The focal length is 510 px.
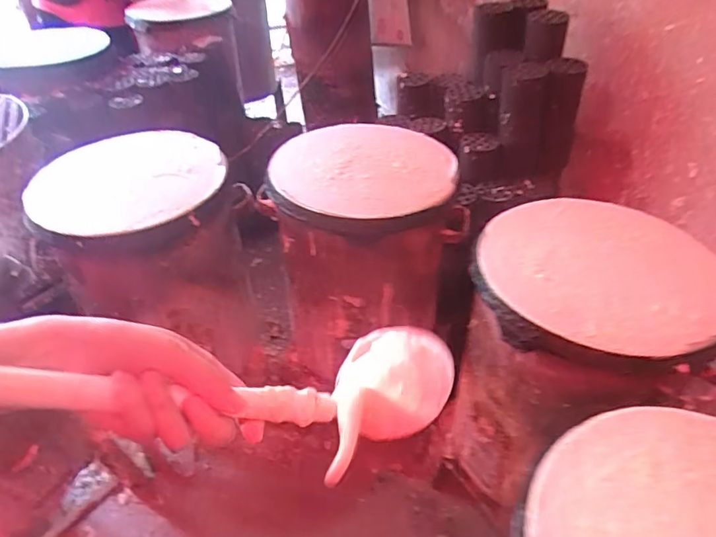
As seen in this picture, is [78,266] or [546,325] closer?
[546,325]

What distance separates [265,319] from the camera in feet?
5.875

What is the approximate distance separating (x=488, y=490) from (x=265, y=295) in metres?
1.081

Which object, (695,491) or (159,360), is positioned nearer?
(159,360)

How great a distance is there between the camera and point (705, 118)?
1.217 metres

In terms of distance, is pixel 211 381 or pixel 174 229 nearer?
pixel 211 381

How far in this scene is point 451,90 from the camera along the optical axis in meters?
1.354

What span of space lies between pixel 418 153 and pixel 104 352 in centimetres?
85.6

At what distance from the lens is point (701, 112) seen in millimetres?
1213

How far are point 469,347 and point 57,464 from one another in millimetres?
839

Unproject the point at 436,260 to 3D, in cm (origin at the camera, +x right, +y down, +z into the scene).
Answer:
(15.3, -1.5, 99.2)

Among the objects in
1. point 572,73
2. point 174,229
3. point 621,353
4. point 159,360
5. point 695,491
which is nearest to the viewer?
point 159,360

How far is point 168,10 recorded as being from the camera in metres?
1.646

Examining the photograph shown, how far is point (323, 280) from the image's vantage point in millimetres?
1021

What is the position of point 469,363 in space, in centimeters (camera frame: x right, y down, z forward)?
(20.4, 17.4, 93.1)

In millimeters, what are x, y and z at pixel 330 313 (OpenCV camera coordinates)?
(-57, 94, 1057)

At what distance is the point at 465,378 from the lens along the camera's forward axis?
972mm

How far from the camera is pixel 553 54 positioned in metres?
1.276

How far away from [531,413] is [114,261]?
776mm

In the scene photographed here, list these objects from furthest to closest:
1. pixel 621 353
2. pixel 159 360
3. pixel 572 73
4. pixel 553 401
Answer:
1. pixel 572 73
2. pixel 553 401
3. pixel 621 353
4. pixel 159 360

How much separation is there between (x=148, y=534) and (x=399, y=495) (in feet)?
2.090

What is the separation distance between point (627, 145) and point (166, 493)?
1.564 metres

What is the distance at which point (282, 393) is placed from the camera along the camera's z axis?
0.374 metres
